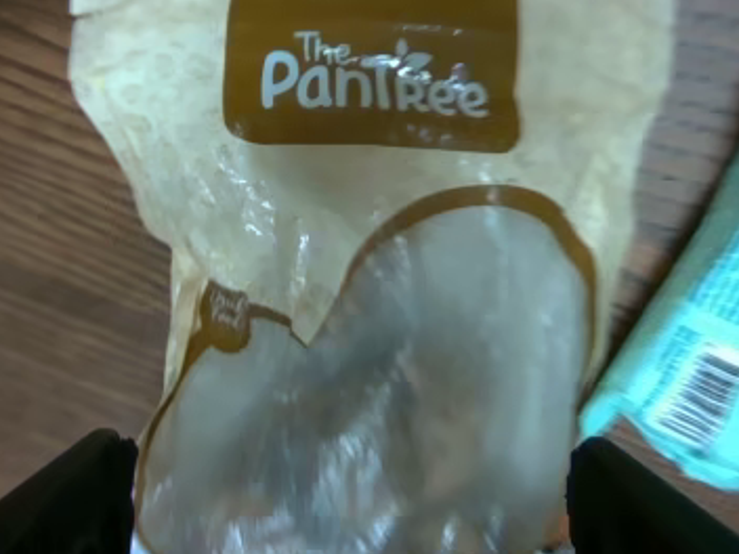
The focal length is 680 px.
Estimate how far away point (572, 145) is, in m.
0.162
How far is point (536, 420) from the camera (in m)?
0.169
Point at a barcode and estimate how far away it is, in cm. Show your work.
Location: (693, 418)
Edges: (683, 381), (729, 404)
Apparent span = √((729 - 683)² + (404 - 381)²) = 51 px
Actual span ≈ 1.3 cm
Depth = focal length · actual span / apparent span = 680 · 1.3 / 51 = 17.3 cm
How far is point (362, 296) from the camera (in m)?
0.165
